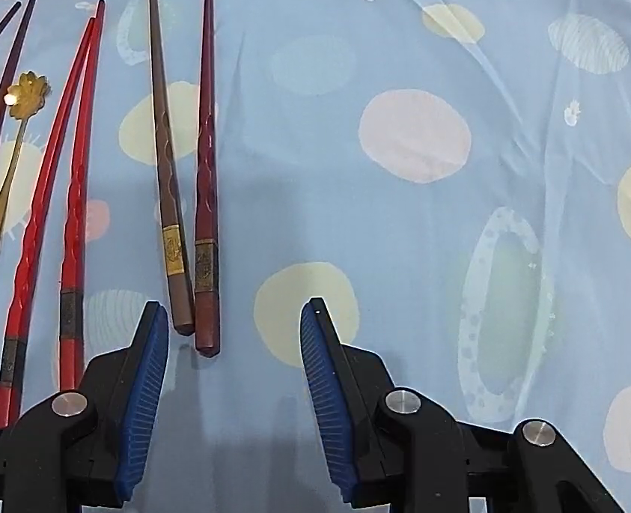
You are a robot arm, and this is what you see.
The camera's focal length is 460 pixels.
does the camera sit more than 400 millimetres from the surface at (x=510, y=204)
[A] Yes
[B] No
[B] No
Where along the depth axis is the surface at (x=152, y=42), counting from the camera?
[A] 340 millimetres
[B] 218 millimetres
[B] 218 millimetres
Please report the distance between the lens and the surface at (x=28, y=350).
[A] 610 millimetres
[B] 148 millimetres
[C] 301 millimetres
[B] 148 millimetres
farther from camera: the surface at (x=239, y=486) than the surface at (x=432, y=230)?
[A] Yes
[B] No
[B] No
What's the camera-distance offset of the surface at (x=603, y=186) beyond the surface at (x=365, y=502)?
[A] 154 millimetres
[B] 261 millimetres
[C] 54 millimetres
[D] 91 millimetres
[D] 91 millimetres
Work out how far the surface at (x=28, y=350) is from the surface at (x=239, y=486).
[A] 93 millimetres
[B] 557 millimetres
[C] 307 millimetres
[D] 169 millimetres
[A] 93 millimetres
